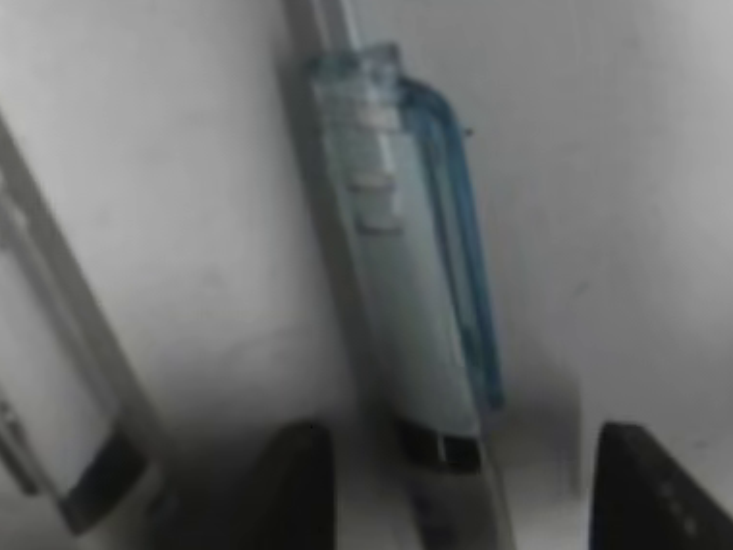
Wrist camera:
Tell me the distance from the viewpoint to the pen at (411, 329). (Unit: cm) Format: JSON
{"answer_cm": 11.7}
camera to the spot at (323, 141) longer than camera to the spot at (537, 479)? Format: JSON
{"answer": false}
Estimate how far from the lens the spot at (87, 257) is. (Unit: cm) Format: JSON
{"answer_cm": 11.6}
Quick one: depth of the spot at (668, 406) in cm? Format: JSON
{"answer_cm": 13.5}
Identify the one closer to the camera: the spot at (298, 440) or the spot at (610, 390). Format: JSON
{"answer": "spot at (298, 440)"}
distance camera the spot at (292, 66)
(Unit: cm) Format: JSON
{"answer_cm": 11.0}
